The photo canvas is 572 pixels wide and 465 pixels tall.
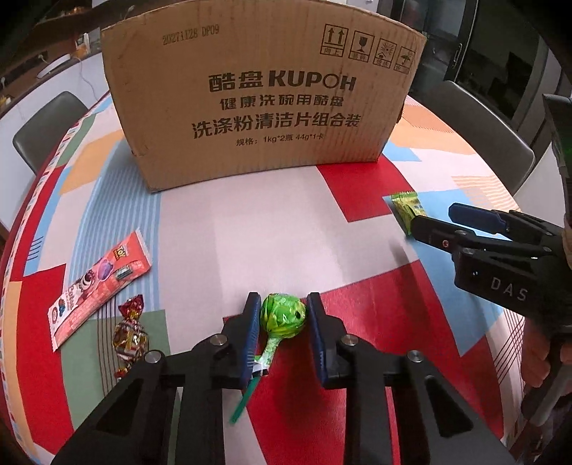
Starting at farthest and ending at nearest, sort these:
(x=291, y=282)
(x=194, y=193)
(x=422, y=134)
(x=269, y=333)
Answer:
(x=422, y=134)
(x=194, y=193)
(x=291, y=282)
(x=269, y=333)

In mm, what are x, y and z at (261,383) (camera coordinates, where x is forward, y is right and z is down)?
(103, -12, 77)

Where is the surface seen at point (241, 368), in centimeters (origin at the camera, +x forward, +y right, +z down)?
(6.9, -1.5, 4.5)

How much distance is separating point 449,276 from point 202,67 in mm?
236

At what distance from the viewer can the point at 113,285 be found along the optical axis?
0.114m

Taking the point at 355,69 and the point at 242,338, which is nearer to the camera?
the point at 242,338

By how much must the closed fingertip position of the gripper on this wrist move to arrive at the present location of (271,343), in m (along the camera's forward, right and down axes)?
(-0.025, -0.006, 0.017)

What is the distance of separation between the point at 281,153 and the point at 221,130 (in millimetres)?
56

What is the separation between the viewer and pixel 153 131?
0.388ft

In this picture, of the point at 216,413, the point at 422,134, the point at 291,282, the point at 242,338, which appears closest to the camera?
the point at 216,413

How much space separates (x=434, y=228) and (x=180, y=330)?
17.4cm

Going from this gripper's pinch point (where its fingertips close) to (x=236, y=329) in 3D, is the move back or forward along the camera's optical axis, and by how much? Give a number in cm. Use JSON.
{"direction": "back", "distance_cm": 4.1}

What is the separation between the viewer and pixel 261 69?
105 mm

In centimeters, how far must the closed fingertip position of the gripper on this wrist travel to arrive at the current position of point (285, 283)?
1.1

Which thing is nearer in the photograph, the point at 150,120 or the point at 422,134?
the point at 150,120

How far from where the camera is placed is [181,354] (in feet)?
0.243

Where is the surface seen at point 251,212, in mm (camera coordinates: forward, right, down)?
(164, -24, -23)

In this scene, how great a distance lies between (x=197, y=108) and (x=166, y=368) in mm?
146

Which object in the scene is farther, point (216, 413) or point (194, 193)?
point (194, 193)

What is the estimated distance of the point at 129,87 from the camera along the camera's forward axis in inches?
3.28

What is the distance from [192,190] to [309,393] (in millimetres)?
172

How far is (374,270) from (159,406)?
0.146 metres

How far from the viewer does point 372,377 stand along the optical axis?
0.058 meters

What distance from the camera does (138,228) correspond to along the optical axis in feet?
0.490

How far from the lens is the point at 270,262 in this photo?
0.470 feet

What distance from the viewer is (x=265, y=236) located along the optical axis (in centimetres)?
15.4

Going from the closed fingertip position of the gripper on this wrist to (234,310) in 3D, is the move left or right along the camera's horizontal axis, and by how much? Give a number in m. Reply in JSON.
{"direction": "left", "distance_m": 0.029}
